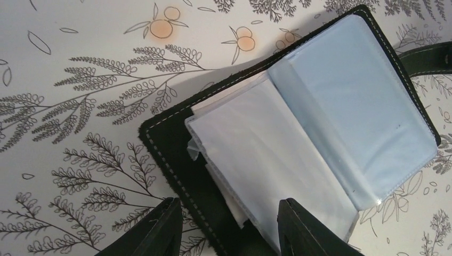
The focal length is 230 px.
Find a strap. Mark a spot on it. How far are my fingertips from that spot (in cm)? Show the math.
Where the fingertips would meet: at (231, 210), depth ≈ 9.5 cm
Strap: at (427, 60), depth ≈ 15.4 cm
Ahead = object depth - fingertip depth = 15.4 - 9.5 = 5.9 cm
Right of the fingertips ≈ 13.3 cm
Down from the fingertips ≈ -8.0 cm
Total distance = sqrt(ahead^2 + right^2 + down^2) = sqrt(5.9^2 + 13.3^2 + (-8.0)^2) = 16.6 cm
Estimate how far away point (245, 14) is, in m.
0.136
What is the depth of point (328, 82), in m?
0.124
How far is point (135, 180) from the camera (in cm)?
10.7
